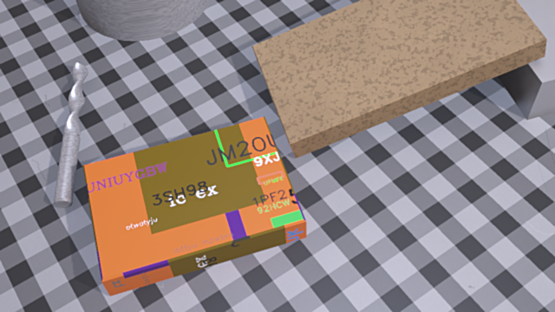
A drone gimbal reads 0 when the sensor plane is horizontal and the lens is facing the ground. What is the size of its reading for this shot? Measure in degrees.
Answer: 37
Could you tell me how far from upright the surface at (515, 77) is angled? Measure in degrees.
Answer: 0
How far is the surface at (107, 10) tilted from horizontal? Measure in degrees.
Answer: 90
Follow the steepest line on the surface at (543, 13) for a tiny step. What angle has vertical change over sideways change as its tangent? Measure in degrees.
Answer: 0
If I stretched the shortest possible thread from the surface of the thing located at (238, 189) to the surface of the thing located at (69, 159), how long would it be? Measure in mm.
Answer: 6
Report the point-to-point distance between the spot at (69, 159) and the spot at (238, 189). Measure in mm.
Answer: 75
